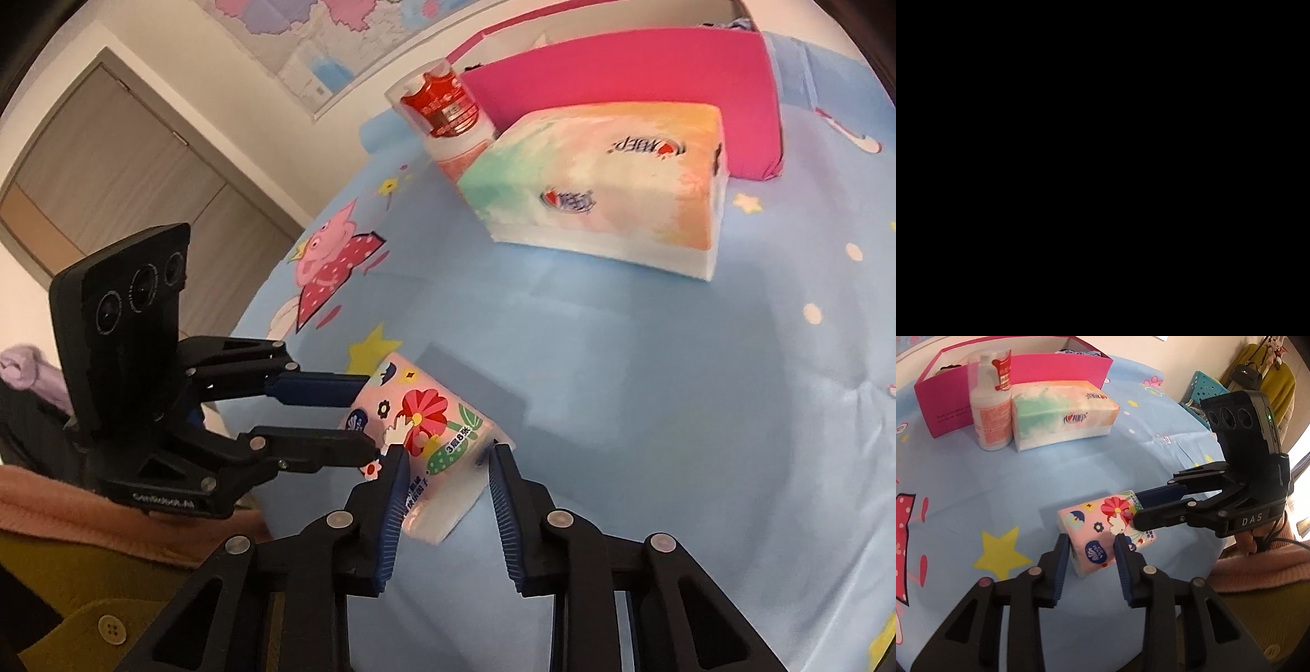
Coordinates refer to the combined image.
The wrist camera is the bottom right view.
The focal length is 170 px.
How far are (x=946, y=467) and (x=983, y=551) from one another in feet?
0.36

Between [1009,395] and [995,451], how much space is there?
67 mm

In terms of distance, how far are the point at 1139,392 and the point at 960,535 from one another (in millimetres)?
471

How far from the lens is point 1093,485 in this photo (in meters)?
0.18

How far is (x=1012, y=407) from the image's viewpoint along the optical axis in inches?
5.22

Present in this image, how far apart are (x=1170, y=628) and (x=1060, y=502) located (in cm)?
13.6

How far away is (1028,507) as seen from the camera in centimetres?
14.2

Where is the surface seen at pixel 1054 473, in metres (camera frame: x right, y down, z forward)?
(-0.050, -0.032, 0.168)

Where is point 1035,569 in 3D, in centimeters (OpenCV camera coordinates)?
(-3.3, 3.3, 7.7)

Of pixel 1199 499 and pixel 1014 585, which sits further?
pixel 1199 499

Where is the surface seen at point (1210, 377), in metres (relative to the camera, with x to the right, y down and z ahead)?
(0.639, -0.707, 0.604)

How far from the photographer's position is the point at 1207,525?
10.3 centimetres

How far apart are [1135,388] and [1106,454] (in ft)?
1.05

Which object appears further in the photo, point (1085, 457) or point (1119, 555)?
point (1085, 457)

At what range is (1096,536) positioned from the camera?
12.1cm

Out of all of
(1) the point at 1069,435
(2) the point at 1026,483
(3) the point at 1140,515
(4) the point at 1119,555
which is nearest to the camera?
(4) the point at 1119,555

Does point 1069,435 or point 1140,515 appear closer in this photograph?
point 1140,515

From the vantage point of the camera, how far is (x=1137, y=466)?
214 millimetres

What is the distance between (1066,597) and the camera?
0.12 m

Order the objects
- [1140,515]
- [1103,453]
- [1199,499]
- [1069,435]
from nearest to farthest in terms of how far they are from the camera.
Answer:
[1140,515] → [1069,435] → [1103,453] → [1199,499]

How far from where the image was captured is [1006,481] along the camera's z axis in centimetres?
14.6

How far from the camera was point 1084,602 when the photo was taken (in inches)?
4.71

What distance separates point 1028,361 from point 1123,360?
387 mm
